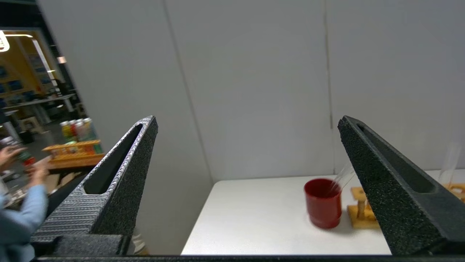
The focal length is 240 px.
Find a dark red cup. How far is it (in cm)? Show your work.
Pixel: (323, 200)
Endpoints: (322, 178), (323, 228)
Span in pixels = √((323 - 322)² + (228 - 178)²) = 50 px
Physical span ≈ 11.1 cm
Depth = focal length × physical span / span in pixels = 240 × 11.1 / 50 = 53.3 cm
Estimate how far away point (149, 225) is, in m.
1.029
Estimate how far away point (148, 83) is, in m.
0.755
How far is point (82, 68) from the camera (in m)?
0.793
